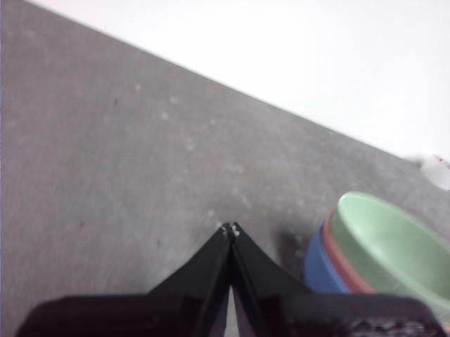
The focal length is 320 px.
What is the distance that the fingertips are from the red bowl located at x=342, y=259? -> About 18.4 centimeters from the red bowl located at x=342, y=259.
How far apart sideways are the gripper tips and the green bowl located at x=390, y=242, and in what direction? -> Best guess: 19.6 centimeters right.
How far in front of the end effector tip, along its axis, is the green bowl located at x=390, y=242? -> Still 22.2 centimeters.
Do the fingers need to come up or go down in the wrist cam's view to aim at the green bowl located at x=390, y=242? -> Down.
